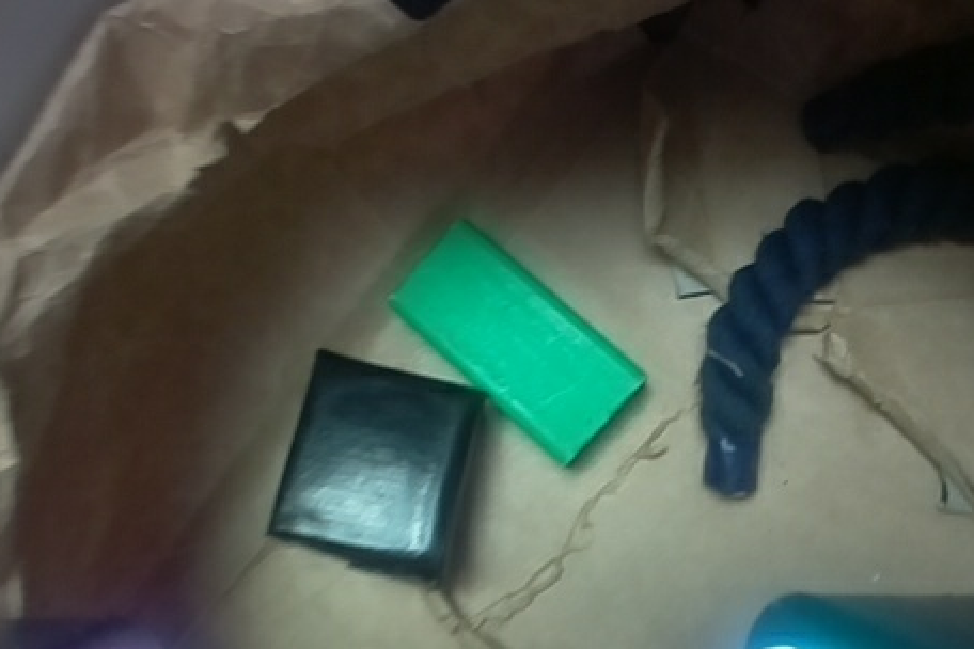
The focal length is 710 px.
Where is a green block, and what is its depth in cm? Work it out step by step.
Location: (556, 376)
Endpoints: (426, 257), (607, 423)
Apparent size = √((607 - 426)² + (423 - 257)²) = 246 px
True size ≈ 6.0 cm
Distance = focal length · true size / apparent size = 710 · 6.0 / 246 = 17.3 cm
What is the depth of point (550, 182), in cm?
18.4
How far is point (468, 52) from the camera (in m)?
0.135
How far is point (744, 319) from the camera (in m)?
0.155
